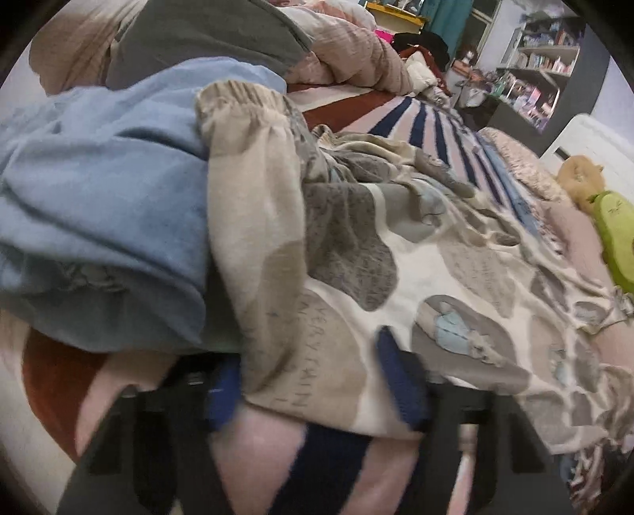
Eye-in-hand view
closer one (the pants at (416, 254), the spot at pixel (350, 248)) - the spot at pixel (350, 248)
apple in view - false
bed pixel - (400, 123)
